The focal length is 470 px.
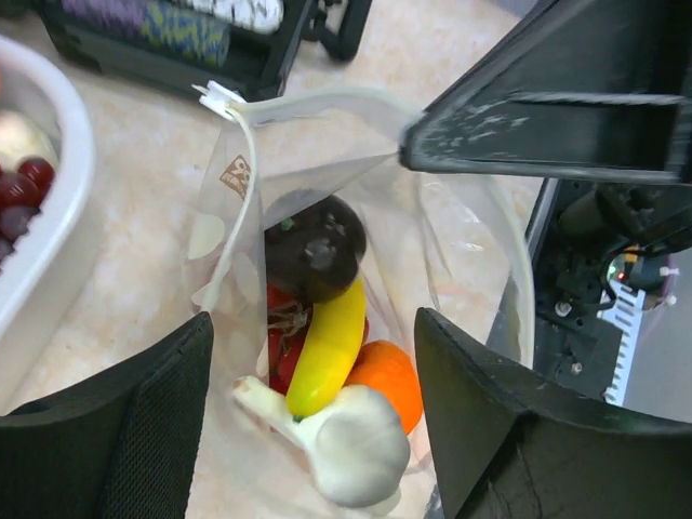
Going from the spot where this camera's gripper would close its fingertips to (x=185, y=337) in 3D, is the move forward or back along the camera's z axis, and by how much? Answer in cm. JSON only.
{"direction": "back", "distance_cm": 3.4}

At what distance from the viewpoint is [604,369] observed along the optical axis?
0.433m

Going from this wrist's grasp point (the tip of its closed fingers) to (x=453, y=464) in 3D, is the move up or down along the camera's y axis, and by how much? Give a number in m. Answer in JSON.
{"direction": "down", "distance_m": 0.027}

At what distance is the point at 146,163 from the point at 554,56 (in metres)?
0.355

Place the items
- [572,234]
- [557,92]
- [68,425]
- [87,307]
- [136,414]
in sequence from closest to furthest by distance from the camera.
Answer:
[68,425] → [136,414] → [557,92] → [87,307] → [572,234]

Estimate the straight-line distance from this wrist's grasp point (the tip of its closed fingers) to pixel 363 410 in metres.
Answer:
0.107

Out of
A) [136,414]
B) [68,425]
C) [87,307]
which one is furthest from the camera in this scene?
[87,307]

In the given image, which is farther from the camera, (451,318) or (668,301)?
(668,301)

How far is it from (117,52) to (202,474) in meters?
0.349

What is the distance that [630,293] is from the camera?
1.545 ft

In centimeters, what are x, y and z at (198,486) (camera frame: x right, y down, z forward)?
(-10.8, 16.5, 33.3)

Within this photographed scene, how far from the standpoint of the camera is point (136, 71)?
0.399 metres

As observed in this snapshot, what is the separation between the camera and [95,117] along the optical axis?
40.7 centimetres

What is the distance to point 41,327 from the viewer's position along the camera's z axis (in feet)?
0.995

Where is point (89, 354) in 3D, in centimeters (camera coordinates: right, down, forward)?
(-19.7, 7.2, 34.3)

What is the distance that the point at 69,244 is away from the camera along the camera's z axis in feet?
0.936

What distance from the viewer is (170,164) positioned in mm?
409

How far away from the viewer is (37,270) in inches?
8.58

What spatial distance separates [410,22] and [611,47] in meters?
0.436

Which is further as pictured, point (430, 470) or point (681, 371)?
point (681, 371)

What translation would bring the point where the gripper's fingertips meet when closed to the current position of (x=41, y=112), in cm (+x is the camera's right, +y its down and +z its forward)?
(-17.9, -11.0, 12.6)

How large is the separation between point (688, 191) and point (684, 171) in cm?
24.3

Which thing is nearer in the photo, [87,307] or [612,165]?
[612,165]

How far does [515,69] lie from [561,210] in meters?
0.366

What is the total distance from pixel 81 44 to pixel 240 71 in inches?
5.36

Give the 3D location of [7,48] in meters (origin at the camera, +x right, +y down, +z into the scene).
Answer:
(-0.195, -0.122, 0.254)

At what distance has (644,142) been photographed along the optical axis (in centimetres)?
15.3
